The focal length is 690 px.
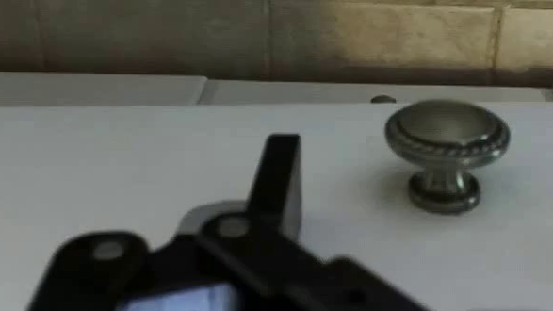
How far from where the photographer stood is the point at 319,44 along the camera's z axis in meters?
0.916

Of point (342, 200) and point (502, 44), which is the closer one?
point (342, 200)

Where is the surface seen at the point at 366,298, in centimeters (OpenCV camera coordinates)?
(1.2, 1.9, 9.2)

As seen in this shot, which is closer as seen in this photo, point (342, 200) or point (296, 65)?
point (342, 200)

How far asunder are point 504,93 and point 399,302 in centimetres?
80.5

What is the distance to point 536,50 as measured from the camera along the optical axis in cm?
88.1

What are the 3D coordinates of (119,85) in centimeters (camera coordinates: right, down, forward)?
(-19.3, -8.9, 88.2)

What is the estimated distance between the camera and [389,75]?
925 mm

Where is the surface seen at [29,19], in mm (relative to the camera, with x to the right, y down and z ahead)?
(-324, -182, 945)

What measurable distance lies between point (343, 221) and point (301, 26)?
77.0 cm

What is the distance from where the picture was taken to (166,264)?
4.65 inches

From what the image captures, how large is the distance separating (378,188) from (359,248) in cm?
2.4

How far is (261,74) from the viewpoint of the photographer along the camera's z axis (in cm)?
94.7

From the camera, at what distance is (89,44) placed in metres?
0.954

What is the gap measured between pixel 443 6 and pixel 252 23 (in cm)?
25.1

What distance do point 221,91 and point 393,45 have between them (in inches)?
9.26

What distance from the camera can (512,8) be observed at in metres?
0.857

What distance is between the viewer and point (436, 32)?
88.6 cm

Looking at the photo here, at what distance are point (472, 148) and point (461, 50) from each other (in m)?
0.787

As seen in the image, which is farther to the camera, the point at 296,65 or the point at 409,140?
the point at 296,65

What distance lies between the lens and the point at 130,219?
16.7 cm
